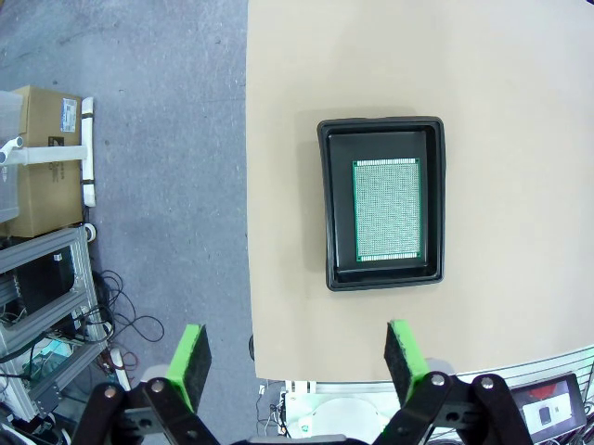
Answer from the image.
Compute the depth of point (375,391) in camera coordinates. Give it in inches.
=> 23.0 in
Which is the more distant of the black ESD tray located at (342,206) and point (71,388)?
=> point (71,388)
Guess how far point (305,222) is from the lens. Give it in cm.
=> 39.3 cm
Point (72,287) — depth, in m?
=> 1.216 m
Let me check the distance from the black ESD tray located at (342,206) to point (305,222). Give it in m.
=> 0.046 m
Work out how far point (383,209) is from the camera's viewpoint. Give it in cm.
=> 38.3 cm
